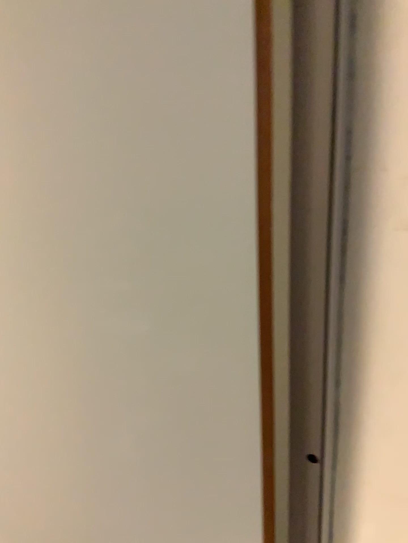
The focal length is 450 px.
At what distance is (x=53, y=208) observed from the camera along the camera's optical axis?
44cm

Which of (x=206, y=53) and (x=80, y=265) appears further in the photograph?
(x=80, y=265)

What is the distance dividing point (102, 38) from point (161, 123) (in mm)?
86

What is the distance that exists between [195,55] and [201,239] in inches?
6.7

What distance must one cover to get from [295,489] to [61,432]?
0.36 m

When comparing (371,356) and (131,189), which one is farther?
(371,356)

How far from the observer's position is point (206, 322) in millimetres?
481

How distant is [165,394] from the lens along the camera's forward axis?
0.51 metres

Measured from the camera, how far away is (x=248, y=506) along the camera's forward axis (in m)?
0.57

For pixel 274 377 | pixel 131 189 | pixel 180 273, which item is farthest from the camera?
pixel 274 377

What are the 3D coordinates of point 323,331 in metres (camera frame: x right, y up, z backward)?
(0.15, -0.08, -0.56)

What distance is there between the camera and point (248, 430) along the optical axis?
1.72ft

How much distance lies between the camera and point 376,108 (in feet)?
1.50

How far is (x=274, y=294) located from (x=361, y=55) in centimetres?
39

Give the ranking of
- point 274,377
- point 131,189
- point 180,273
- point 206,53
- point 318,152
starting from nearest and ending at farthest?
point 206,53, point 131,189, point 180,273, point 318,152, point 274,377

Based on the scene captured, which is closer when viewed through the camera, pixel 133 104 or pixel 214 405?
pixel 133 104

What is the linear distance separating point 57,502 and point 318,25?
61cm

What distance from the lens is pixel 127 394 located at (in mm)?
504

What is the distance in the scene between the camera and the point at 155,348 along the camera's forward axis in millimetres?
487

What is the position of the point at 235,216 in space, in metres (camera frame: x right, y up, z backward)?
(0.03, 0.05, -0.45)

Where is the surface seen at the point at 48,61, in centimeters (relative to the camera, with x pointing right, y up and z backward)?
(-14, 18, -40)

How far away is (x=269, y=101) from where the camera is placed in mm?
506

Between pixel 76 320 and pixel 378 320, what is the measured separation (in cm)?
34
